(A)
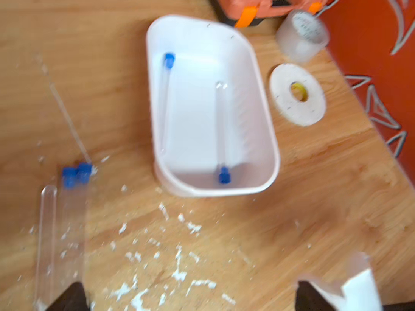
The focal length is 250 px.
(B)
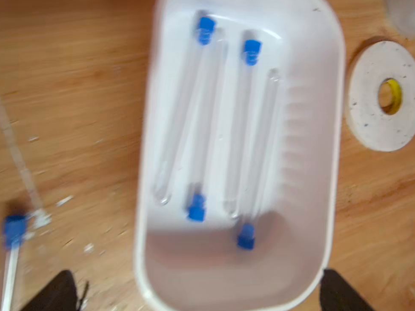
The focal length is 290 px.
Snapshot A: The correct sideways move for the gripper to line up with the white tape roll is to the right.
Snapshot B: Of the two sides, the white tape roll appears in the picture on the right.
